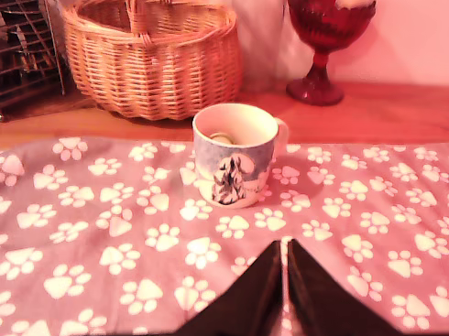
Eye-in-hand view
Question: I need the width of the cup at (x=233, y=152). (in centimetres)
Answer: 8.4 cm

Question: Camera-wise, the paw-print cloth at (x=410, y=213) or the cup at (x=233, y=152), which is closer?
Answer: the cup

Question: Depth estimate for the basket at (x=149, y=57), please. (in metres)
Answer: 0.468 m

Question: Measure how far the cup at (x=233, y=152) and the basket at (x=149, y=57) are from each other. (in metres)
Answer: 0.177 m

